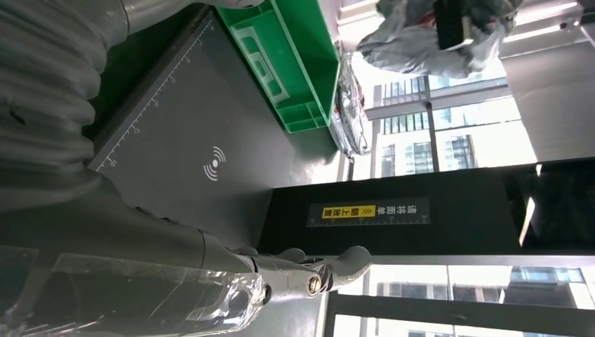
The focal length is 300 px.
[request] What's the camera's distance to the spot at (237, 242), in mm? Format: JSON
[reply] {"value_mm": 505}
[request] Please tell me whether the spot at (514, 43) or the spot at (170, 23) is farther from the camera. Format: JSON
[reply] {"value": "spot at (514, 43)"}
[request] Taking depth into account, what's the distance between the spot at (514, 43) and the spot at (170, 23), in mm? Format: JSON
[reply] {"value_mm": 4216}
